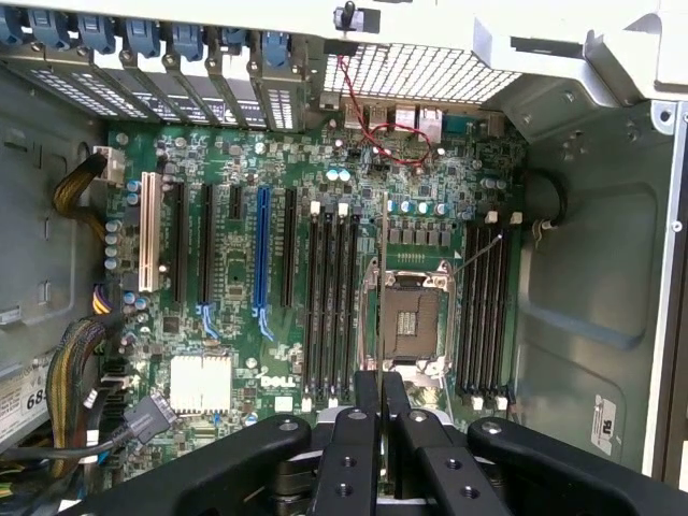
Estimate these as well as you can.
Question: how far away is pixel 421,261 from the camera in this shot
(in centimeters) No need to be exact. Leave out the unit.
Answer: 34

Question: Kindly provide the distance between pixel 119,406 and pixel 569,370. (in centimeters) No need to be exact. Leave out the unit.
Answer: 32

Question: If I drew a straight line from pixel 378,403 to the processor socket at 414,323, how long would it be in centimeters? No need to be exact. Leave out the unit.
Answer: 23

